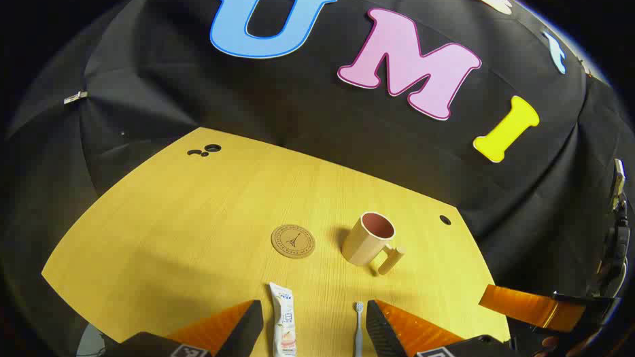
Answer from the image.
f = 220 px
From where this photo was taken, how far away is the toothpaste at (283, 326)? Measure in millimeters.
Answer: Somewhere near 223 millimeters.
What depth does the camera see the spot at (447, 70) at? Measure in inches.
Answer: The depth is 18 inches.
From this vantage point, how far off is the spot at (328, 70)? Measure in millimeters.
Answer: Maybe 543 millimeters.
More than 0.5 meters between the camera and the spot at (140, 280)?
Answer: No
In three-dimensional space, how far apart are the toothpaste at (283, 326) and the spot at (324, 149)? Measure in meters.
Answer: 0.63 meters or so.
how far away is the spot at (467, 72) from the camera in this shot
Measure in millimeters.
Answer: Close to 443 millimeters.
